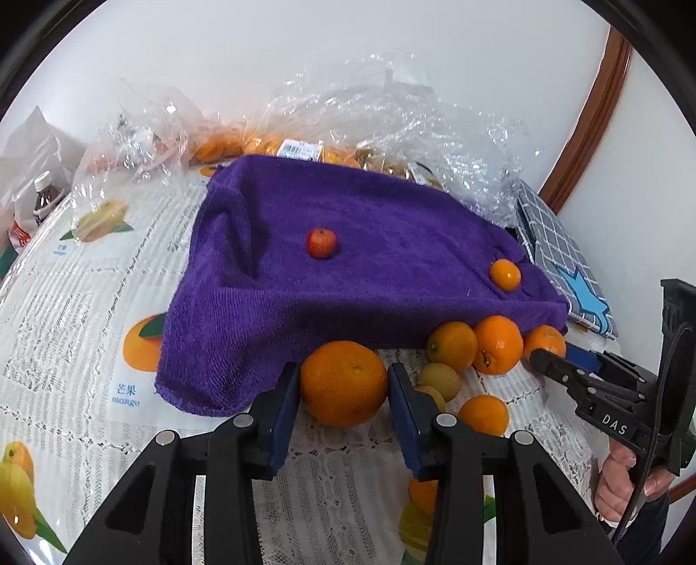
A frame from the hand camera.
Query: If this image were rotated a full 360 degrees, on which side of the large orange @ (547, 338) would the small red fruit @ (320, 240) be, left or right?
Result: left
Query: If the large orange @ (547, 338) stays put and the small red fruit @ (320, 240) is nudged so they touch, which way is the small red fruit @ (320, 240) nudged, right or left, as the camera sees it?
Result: right
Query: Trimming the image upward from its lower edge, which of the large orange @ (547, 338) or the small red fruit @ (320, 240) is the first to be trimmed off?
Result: the large orange
